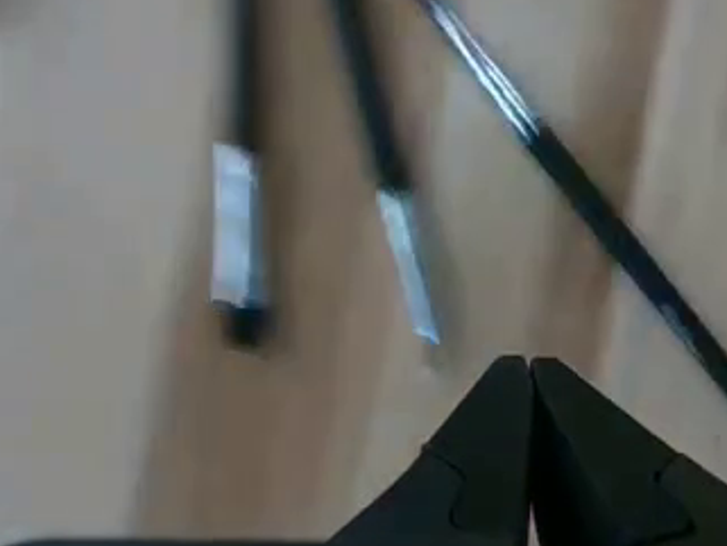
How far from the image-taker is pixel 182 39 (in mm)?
155

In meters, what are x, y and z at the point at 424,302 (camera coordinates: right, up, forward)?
(0.013, -0.006, 0.150)

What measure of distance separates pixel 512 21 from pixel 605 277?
5.7 centimetres

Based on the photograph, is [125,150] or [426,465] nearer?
[426,465]

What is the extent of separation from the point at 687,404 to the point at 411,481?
101mm

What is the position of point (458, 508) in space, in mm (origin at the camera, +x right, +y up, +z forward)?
(8, -20, 62)

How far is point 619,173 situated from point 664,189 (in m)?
0.01

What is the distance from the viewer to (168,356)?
0.15 meters

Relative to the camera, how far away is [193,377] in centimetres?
15.4

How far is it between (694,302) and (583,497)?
3.52 inches

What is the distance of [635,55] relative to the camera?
147 millimetres

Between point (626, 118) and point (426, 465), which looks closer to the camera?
point (426, 465)

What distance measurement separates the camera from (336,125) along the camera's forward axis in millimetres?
152

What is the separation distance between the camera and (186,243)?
15.4cm

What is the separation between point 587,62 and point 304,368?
86mm

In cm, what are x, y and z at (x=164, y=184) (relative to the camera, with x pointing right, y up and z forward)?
(-3.9, 1.8, 15.5)

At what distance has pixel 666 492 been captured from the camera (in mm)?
63

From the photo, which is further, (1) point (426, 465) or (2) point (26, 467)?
(2) point (26, 467)

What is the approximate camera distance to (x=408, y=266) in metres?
0.15

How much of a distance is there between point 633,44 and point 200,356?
110 millimetres

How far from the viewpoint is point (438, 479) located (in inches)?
2.64
